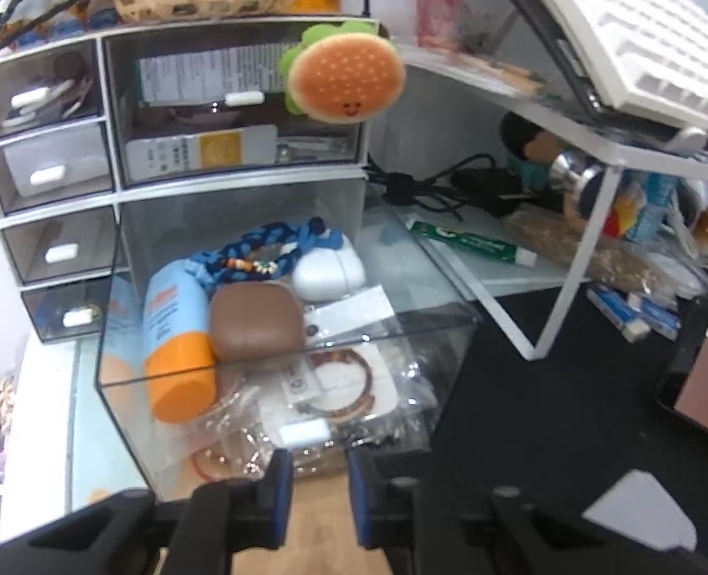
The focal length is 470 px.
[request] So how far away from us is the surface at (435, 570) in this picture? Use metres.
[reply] 0.061 metres.
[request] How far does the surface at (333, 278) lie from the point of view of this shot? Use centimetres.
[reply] 26.0 centimetres.
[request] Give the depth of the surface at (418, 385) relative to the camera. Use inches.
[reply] 8.1 inches.
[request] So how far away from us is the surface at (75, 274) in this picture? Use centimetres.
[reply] 23.8 centimetres.
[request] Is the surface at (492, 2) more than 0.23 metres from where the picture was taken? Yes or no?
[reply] Yes.
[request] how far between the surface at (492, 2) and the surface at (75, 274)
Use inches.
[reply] 16.1 inches.
